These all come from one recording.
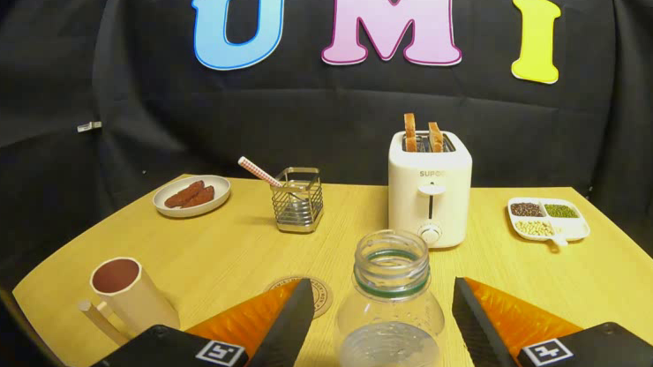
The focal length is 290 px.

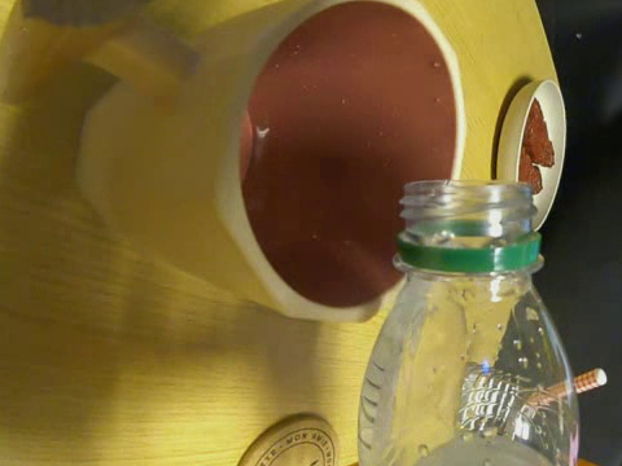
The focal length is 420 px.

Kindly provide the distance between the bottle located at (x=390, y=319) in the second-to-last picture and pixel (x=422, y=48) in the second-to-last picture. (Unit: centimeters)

About 64.1cm, straight-line.

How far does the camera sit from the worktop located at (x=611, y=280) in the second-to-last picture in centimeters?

The camera is 22.9cm from the worktop located at (x=611, y=280) in the second-to-last picture.

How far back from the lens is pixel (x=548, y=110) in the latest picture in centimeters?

47.9cm or so.

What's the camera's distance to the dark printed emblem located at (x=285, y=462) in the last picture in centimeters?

23.5cm, roughly.

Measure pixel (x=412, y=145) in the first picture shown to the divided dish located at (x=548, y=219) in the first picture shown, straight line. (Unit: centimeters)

Roughly 29.5cm in a straight line.

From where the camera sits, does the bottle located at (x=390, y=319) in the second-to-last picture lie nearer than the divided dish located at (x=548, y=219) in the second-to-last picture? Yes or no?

Yes.

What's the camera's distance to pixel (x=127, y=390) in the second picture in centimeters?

17.5cm, roughly.

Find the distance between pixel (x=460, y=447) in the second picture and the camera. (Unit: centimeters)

It's roughly 7.7cm from the lens.

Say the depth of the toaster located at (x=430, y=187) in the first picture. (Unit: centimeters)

Its depth is about 35.3cm.

